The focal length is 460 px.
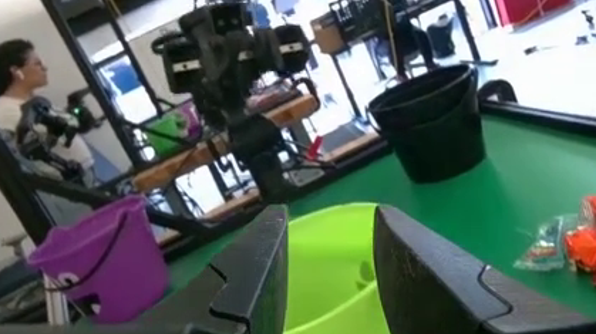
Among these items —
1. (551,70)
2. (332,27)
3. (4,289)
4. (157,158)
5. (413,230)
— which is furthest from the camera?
(332,27)

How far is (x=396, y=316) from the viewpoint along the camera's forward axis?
9.1 centimetres

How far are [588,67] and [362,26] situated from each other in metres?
2.015

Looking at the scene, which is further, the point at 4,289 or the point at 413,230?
the point at 4,289

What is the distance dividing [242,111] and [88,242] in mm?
286

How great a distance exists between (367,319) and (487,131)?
1.736 feet

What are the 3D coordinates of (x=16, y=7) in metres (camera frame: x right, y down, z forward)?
(-1.957, -1.106, 3.169)

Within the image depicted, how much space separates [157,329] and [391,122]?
1.851 ft

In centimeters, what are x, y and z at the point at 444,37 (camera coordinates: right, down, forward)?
(150.8, -133.2, 472.8)

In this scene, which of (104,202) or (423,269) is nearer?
(423,269)

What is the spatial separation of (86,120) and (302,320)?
6.898 ft

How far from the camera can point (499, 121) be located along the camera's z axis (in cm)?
70.9

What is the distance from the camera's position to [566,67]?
3.532 m

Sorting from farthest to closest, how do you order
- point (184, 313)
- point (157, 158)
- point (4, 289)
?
point (4, 289) → point (157, 158) → point (184, 313)

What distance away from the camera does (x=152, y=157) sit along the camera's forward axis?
2.212m

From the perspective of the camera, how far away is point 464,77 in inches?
21.96

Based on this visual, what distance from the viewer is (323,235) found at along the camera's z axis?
1.221ft

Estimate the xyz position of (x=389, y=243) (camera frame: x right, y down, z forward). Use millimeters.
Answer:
(18, 15, 94)

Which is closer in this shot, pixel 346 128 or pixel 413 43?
pixel 346 128

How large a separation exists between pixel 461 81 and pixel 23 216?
26.37 inches

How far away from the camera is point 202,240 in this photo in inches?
30.43

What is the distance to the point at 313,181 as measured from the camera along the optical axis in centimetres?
78.3

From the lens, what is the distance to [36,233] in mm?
728
